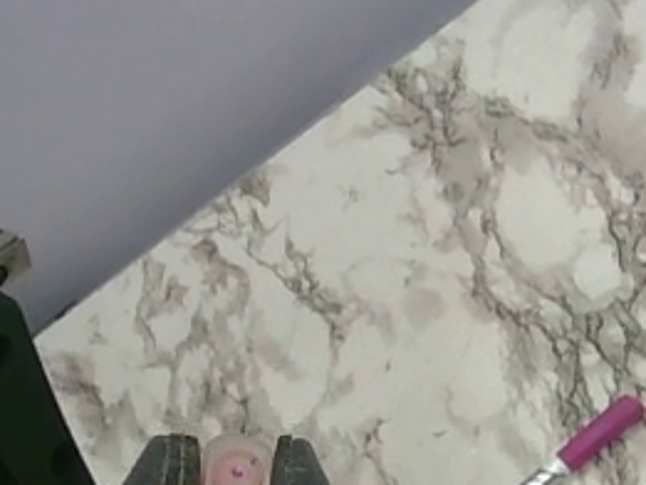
<question>How far away from the viewer does the spot at pixel column 275, row 80 sit?
1: 27.7 inches 2: 14.9 inches</question>
<answer>1: 27.7 inches</answer>
<question>How far away from the viewer does the spot at pixel column 511, row 127 sit?
1: 95.0 inches 2: 23.0 inches 3: 36.9 inches 4: 59.2 inches</question>
<answer>2: 23.0 inches</answer>
<question>How far away from the viewer does the spot at pixel column 48, row 231 sit?
1: 41.1 inches 2: 27.4 inches</question>
<answer>2: 27.4 inches</answer>
<question>How far away from the viewer does the spot at pixel column 461, row 246 sit?
1: 80.0 inches 2: 21.4 inches 3: 41.4 inches</question>
<answer>2: 21.4 inches</answer>
<question>How far away from the viewer does the spot at pixel column 389, row 372 sit?
1: 10.6 inches 2: 20.2 inches 3: 5.6 inches 4: 2.9 inches</question>
<answer>2: 20.2 inches</answer>
<question>How far away from the viewer does the spot at pixel column 275, row 357 sit?
1: 10.7 inches 2: 45.7 inches 3: 22.1 inches 4: 5.2 inches</question>
<answer>3: 22.1 inches</answer>
<question>What depth would a depth sensor at the camera report for the spot at pixel column 563, row 157?
1: 49.3 inches 2: 32.6 inches 3: 74.6 inches 4: 21.6 inches</question>
<answer>4: 21.6 inches</answer>
<question>How far does the spot at pixel column 275, row 80 sit from the spot at pixel column 48, row 231?
1: 2.6 inches 2: 7.7 inches 3: 4.5 inches</question>
<answer>2: 7.7 inches</answer>
